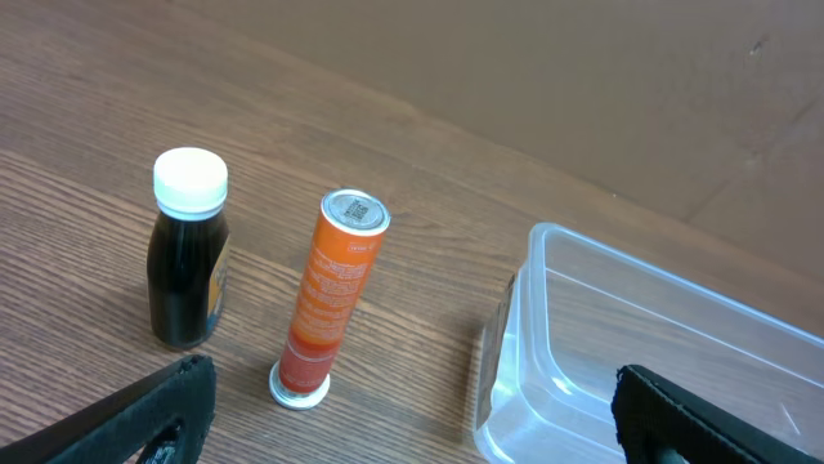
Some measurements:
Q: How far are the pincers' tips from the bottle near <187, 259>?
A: 5.7 in.
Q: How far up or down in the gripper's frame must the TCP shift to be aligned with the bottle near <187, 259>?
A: Down: 0.9 in.
